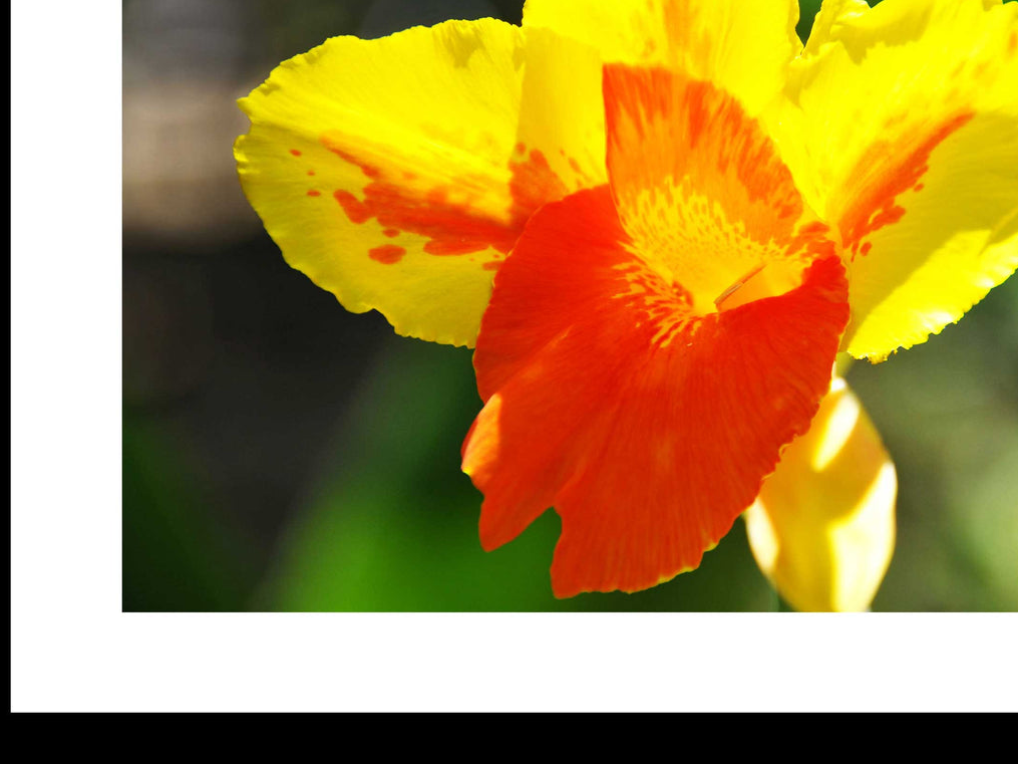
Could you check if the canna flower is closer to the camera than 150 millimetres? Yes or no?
No

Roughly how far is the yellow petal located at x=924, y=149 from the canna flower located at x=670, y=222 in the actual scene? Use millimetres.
35 millimetres

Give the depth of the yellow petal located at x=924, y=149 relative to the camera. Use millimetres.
232 millimetres

